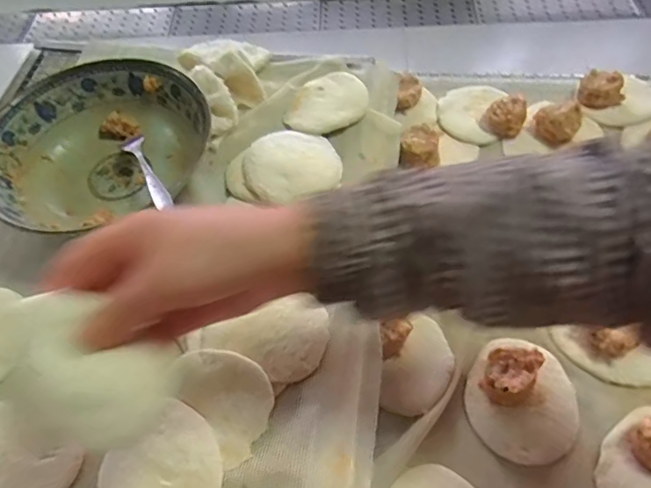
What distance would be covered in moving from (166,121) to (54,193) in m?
0.122

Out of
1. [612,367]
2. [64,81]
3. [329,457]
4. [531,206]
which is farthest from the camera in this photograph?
[64,81]

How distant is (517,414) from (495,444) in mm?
30

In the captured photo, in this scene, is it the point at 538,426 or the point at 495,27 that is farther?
the point at 495,27

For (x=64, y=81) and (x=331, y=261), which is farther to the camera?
(x=64, y=81)

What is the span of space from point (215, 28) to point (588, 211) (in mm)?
2173

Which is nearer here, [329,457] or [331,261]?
[331,261]

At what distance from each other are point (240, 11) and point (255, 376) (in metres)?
2.103

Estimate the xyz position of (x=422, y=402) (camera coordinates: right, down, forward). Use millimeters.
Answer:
(75, 124, 434)

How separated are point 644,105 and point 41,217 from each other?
1.996 feet

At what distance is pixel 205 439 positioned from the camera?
1.223ft

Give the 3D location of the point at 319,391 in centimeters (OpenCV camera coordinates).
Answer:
(-0.4, 10.8, 40.4)

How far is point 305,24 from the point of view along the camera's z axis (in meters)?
2.140

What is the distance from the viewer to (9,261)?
0.480 meters

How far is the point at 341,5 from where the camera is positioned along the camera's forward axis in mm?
2148

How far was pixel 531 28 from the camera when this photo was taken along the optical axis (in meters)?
2.043

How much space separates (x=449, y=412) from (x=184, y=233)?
0.884 feet

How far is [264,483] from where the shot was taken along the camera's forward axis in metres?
0.366

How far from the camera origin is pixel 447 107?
24.22 inches

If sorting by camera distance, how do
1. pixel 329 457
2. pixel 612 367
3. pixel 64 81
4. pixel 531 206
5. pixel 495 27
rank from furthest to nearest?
pixel 495 27
pixel 64 81
pixel 612 367
pixel 329 457
pixel 531 206

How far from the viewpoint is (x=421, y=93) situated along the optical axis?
2.001 feet

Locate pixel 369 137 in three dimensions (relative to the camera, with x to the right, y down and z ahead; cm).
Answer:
(4.3, -10.4, 54.0)

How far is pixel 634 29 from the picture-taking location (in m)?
2.018
